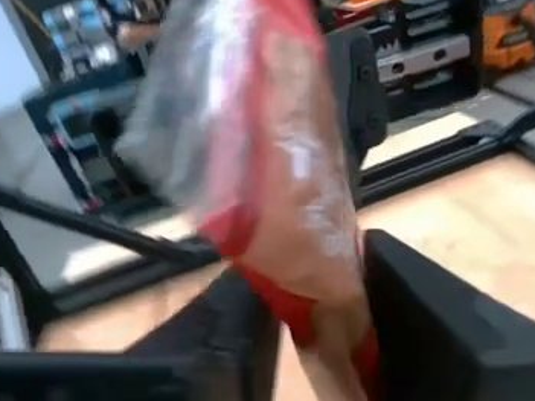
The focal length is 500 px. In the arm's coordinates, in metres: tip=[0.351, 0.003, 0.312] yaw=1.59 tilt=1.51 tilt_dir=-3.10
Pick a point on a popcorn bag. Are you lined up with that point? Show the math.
Popcorn bag: pixel (272, 141)
Spot straight below the gripper: below the picture
Error right in the picture ≈ 0.001 m
Error up in the picture ≈ -0.026 m (as if seen from straight overhead; perspective puts the point's pixel above the landing spot)
Picture right, in the arm's axes = (cos(yaw), sin(yaw)) = (cos(1.59), sin(1.59)) = (-0.019, 1.000)
Picture up, in the arm's axes = (-sin(yaw), cos(yaw)) = (-1.000, -0.019)
Move = error right · picture right + error up · picture up = 0.001 · (-0.019, 1.000) + (-0.026) · (-1.000, -0.019) = (0.026, 0.001) m
New position = tip + move = (0.351, 0.003) + (0.026, 0.001) = (0.377, 0.004) m
Distance to move = √(0.026² + 0.001²) = 0.026 m
Lined up (within 0.02 m)? 0.026 ≥ 0.02, so no
